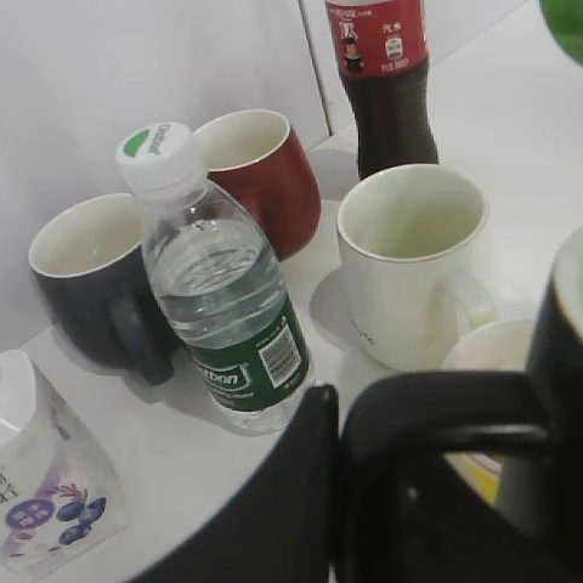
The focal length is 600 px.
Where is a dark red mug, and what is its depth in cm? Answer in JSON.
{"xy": [260, 170], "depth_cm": 38.7}
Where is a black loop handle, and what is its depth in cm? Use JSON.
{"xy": [448, 407], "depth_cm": 8.7}
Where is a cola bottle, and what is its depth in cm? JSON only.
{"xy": [381, 73], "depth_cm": 37.1}
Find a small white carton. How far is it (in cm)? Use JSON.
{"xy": [11, 475], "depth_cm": 25.1}
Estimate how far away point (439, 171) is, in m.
0.333
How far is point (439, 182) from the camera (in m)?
0.335
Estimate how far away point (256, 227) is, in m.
0.272
